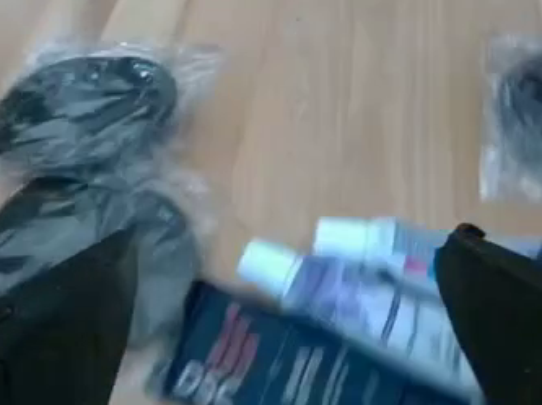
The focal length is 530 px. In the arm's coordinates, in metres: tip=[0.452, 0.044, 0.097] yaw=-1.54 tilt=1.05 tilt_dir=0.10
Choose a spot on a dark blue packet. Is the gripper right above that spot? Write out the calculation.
Dark blue packet: pixel (279, 370)
Spot straight below the gripper: (294, 368)
Offset right in the image ≈ -0.005 m
Offset up in the image ≈ 0.000 m
Image right, in the arm's axes = (cos(yaw), sin(yaw)) = (cos(-1.54), sin(-1.54)) = (0.031, -1.000)
Image up, in the arm's axes = (-sin(yaw), cos(yaw)) = (1.000, 0.031)
Move = offset right × image right + offset up × image up = -0.005 × (0.031, -1.000) + 0.000 × (1.000, 0.031) = (0.000, 0.005) m
Target = tip + move = (0.452, 0.044) + (0.000, 0.005) = (0.452, 0.049) m
Length of the move = √(0.000² + 0.005²) = 0.005 m
Lined up (within 0.02 m)? 0.005 < 0.02, so yes
